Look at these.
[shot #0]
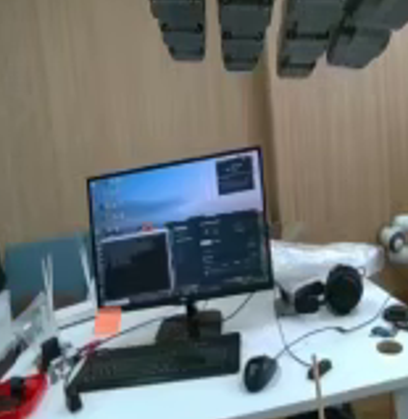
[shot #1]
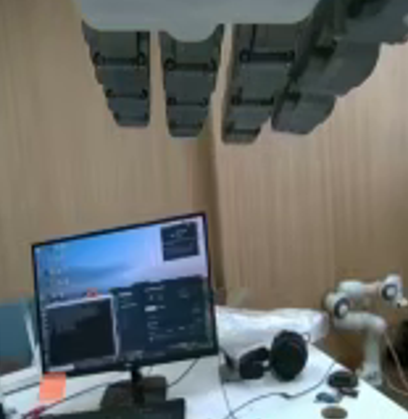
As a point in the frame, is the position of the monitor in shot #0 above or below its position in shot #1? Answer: above
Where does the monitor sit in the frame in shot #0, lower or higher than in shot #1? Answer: higher
